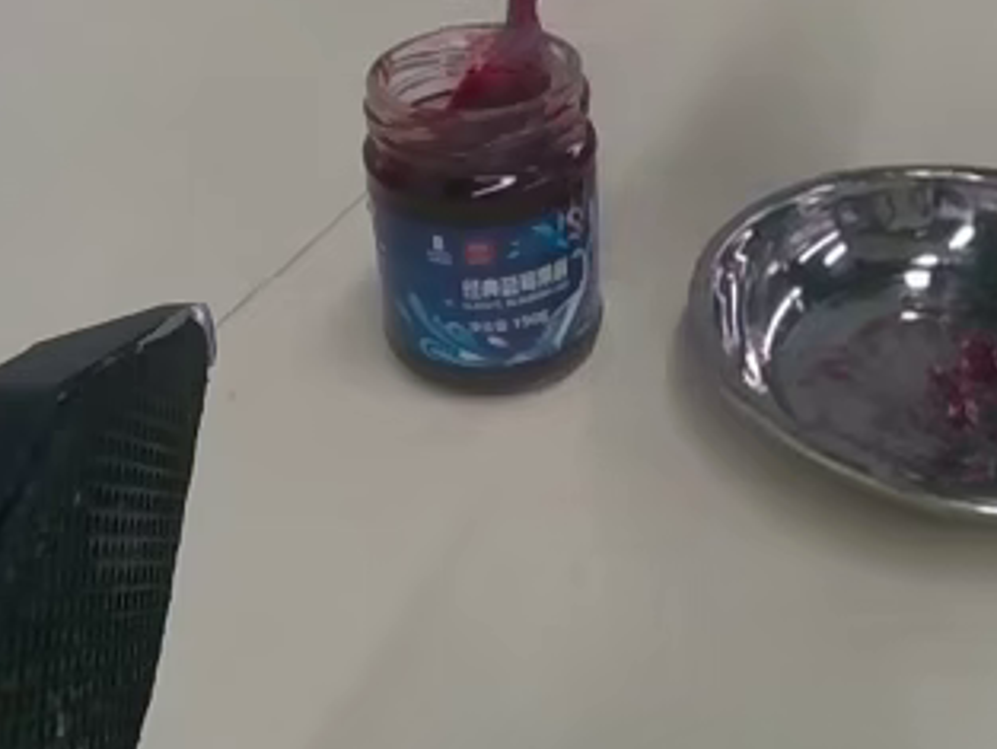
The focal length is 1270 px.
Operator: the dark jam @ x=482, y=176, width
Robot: About 5.2 cm
